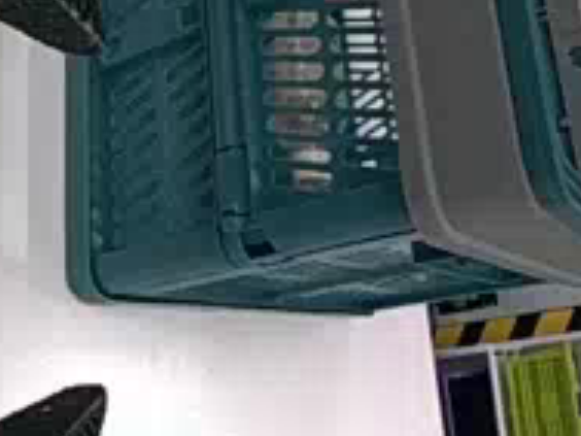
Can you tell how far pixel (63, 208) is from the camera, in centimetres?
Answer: Roughly 36.2 cm.
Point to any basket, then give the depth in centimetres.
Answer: (152, 81), 35.4 cm
